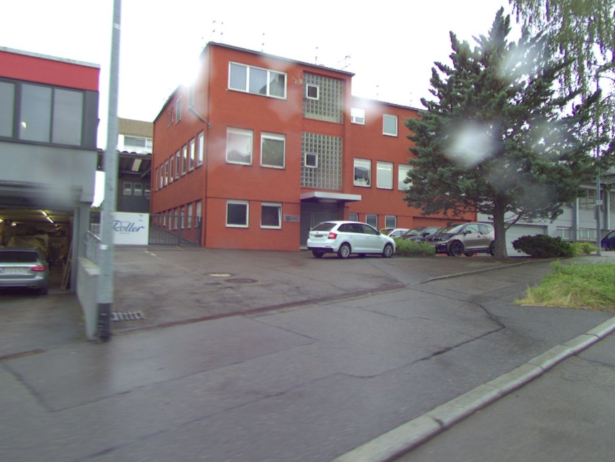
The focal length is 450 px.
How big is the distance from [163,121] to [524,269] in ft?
83.7

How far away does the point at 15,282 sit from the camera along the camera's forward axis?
12.6m

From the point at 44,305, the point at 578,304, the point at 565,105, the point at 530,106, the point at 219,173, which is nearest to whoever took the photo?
the point at 578,304

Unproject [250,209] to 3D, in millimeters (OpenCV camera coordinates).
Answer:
(-2726, -999, 21357)

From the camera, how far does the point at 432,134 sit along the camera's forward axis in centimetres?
1607

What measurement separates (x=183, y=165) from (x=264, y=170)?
21.1 ft

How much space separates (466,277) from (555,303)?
10.7 feet

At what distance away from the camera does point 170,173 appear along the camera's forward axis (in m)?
28.6

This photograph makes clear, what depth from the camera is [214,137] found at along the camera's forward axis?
806 inches

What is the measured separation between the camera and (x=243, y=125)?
21145mm

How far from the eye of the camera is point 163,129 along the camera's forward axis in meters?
30.8

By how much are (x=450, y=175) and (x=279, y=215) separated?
9363 millimetres

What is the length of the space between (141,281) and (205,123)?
13712mm

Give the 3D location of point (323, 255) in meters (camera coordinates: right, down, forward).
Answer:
(0.64, 0.95, 18.46)

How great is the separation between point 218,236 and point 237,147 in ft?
22.5

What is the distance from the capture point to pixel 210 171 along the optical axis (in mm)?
20388

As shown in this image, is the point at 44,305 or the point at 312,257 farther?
the point at 312,257

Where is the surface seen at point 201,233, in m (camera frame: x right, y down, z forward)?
(-4.95, 0.09, 20.73)

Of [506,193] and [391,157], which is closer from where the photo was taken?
[506,193]

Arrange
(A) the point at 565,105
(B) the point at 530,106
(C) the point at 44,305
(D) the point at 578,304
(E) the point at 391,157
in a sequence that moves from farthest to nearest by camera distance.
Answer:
(E) the point at 391,157 > (A) the point at 565,105 > (B) the point at 530,106 > (C) the point at 44,305 > (D) the point at 578,304

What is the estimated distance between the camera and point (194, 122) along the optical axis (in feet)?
75.0

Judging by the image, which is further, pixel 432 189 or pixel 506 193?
pixel 432 189

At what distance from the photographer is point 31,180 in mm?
14016
